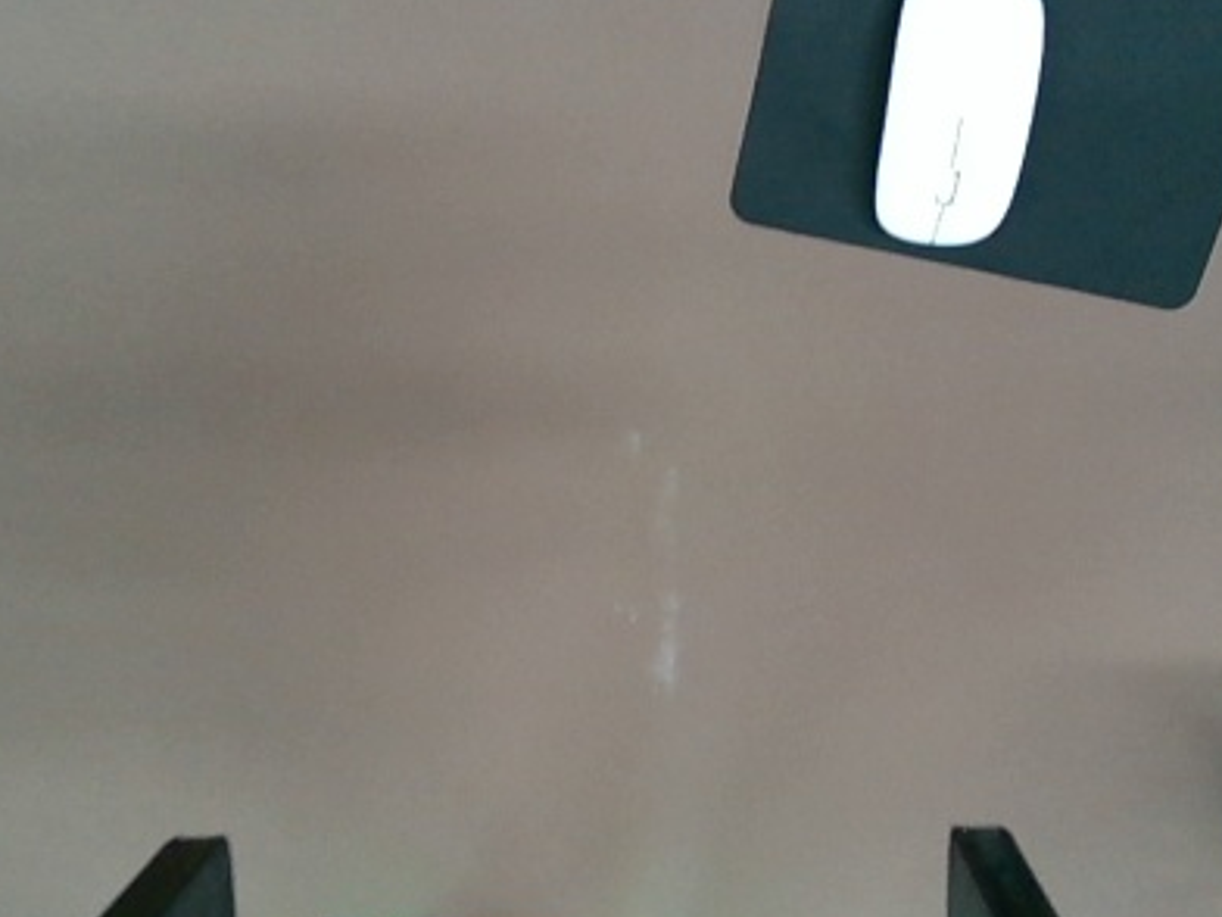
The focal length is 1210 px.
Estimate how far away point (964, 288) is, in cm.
52.5
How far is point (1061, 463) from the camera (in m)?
0.555
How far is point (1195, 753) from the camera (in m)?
0.614
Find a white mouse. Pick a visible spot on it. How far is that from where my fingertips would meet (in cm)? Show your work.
Where the fingertips would meet: at (597, 854), depth ≈ 16.4 cm
White mouse: at (971, 17), depth ≈ 46.3 cm
Ahead = object depth − fingertip depth = 46.3 − 16.4 = 29.9 cm
Right of the fingertips ≈ 12.5 cm
Down from the fingertips ≈ -20.8 cm
Total distance = √(ahead² + right² + down²) = √(29.9² + 12.5² + (-20.8)²) = 38.5 cm
